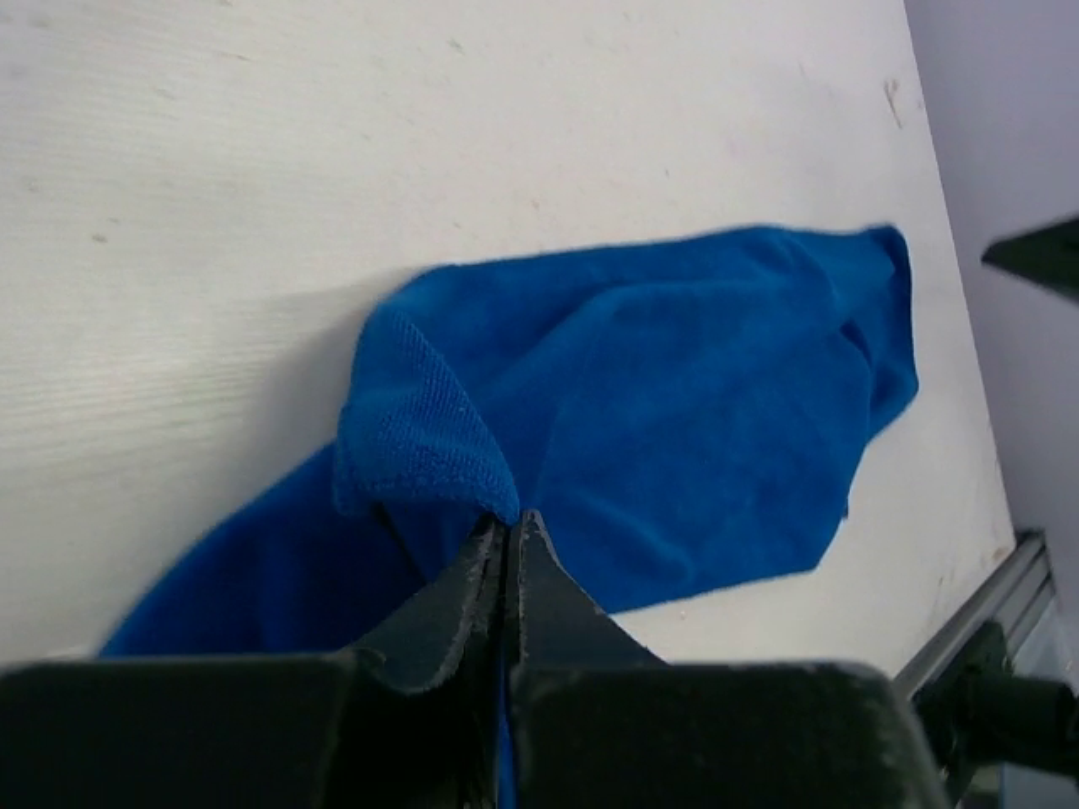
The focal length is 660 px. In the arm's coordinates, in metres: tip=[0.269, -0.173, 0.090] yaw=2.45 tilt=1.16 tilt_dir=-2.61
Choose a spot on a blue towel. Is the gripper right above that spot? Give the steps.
Blue towel: pixel (676, 396)
Where the gripper would land: (387, 523)
Offset right in the picture ≈ 0.143 m
Offset up in the picture ≈ 0.060 m
Picture right, in the arm's axes = (cos(yaw), sin(yaw)) = (cos(2.45), sin(2.45)) = (-0.770, 0.638)
Picture up, in the arm's axes = (-sin(yaw), cos(yaw)) = (-0.638, -0.770)
Move = offset right * picture right + offset up * picture up = 0.143 * (-0.770, 0.638) + 0.060 * (-0.638, -0.770) = (-0.148, 0.045) m
New position = tip + move = (0.269, -0.173) + (-0.148, 0.045) = (0.121, -0.128) m
Distance to move = sqrt((-0.148)^2 + 0.045^2) = 0.155 m
Lined up (within 0.02 m)? 0.155 >= 0.02, so no
